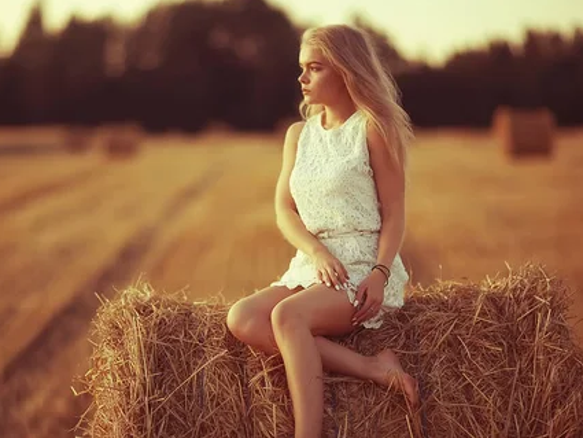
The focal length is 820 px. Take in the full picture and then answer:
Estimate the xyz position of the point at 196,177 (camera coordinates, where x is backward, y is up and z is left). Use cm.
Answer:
(-1750, 88, 201)

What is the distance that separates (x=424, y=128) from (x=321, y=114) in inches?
1119

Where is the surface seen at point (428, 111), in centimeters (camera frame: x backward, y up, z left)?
(-2876, 369, -472)

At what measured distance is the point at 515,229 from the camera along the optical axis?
30.3 feet

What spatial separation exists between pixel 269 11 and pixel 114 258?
143ft

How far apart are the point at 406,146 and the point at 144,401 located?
57.6 inches

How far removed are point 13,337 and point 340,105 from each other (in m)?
3.80

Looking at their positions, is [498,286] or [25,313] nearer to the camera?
[498,286]

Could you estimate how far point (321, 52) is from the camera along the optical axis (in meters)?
3.33

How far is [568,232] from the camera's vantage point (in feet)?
29.3

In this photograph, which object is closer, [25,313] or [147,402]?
[147,402]

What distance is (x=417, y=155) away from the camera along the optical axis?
21036 mm

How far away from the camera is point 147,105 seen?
40081 millimetres

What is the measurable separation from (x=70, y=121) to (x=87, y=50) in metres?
5.62

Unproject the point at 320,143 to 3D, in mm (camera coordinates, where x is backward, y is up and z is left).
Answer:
(-3477, 316, -120)

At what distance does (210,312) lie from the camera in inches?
132

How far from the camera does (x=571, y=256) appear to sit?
7.77 m

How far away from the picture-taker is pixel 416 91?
1058 inches

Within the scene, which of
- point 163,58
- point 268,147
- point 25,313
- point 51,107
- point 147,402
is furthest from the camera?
point 163,58

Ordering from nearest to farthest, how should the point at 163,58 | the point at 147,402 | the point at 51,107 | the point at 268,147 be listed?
the point at 147,402 < the point at 268,147 < the point at 51,107 < the point at 163,58

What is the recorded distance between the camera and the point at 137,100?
1581 inches

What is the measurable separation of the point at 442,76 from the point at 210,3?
30.1 meters

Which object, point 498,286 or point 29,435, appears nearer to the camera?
point 498,286
